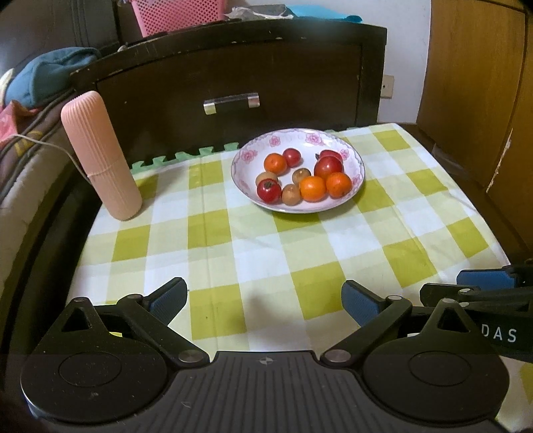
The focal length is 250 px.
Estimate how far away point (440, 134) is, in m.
0.71
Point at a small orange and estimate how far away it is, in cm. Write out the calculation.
Position in the image: (311, 185)
Edge pixels: (299, 189), (326, 189)
Apparent span = 326 − 299 = 27 px
Real span ≈ 3.3 cm
Distance from the camera = focal length × real span / apparent span = 250 × 3.3 / 27 = 30.6 cm
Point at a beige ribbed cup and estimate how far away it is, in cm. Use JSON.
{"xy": [86, 121], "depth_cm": 20.9}
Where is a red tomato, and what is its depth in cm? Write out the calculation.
Position in the image: (269, 190)
Edge pixels: (257, 191), (281, 191)
Apparent span = 281 − 257 = 24 px
Real span ≈ 3.0 cm
Distance from the camera = focal length × real span / apparent span = 250 × 3.0 / 24 = 31.2 cm
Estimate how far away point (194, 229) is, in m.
0.31
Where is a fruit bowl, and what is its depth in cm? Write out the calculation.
Position in the image: (247, 164)
Edge pixels: (231, 170), (364, 170)
Apparent span = 364 − 231 = 133 px
Real span ≈ 18.1 cm
Distance from the camera = focal length × real span / apparent span = 250 × 18.1 / 133 = 34.0 cm
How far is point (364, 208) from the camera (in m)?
0.31
